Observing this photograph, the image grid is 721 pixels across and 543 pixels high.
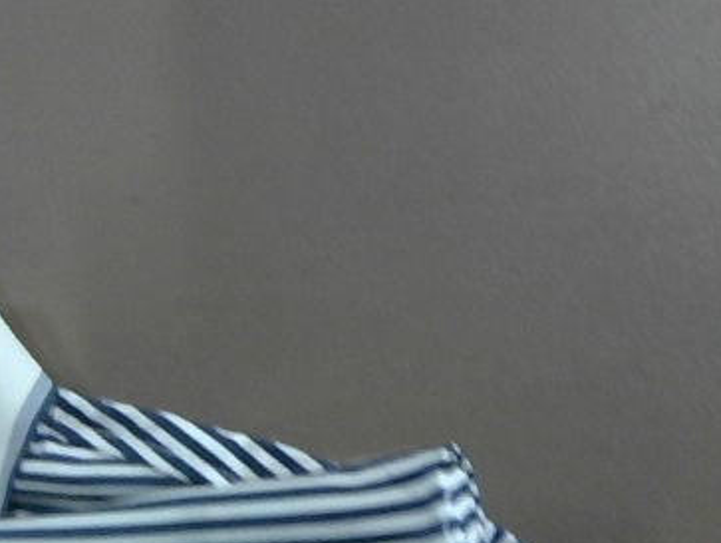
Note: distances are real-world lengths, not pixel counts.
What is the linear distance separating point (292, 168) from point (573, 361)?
0.309 feet

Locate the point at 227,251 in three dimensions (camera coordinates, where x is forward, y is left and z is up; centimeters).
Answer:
(26.1, 3.8, 0.6)

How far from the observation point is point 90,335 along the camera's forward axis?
0.266 m

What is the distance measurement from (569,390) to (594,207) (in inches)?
1.89

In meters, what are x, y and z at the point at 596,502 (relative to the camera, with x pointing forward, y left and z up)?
(0.225, -0.057, -0.056)

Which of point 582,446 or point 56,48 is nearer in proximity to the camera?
point 582,446

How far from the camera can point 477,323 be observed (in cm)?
24.1

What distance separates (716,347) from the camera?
0.227 metres

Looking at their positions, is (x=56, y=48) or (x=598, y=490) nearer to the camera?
(x=598, y=490)

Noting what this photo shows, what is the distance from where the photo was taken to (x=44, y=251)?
275mm

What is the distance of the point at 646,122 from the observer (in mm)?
243

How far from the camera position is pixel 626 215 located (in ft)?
0.784

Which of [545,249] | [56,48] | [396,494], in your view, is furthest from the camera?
[56,48]

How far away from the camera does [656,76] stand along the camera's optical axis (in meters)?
0.246

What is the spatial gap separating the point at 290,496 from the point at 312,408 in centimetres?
2.6

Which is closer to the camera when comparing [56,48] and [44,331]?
[44,331]

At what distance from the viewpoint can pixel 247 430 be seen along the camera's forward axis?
249mm

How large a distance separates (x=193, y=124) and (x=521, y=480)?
138 mm

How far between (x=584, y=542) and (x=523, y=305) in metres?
0.060

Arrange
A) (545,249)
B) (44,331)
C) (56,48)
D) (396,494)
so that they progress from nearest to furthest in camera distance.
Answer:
(396,494)
(545,249)
(44,331)
(56,48)

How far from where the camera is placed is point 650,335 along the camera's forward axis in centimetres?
23.1

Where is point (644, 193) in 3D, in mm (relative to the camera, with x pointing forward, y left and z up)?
(239, -73, 20)

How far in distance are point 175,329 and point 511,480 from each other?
0.101 m
